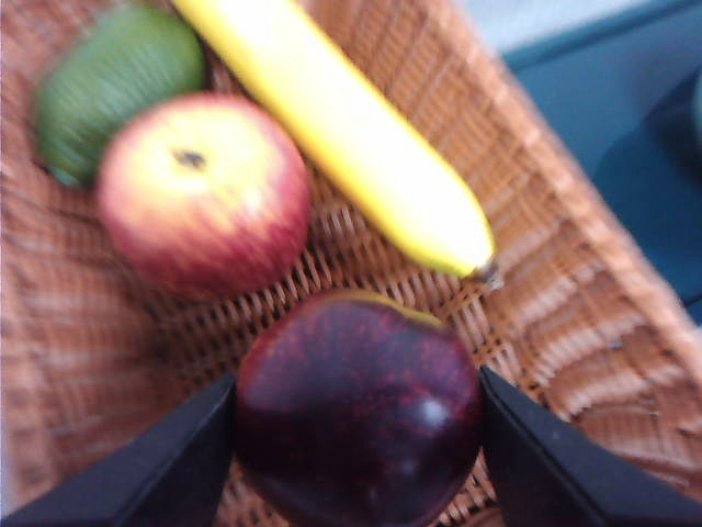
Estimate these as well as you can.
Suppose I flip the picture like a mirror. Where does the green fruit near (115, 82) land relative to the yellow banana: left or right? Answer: right
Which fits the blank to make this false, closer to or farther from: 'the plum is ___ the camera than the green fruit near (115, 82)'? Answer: farther from
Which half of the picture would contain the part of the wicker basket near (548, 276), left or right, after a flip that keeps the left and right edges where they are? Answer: right
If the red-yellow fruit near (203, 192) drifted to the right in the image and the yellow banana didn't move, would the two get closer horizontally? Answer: yes
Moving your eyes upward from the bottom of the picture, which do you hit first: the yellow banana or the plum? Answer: the plum
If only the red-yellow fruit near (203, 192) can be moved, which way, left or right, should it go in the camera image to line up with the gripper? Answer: right
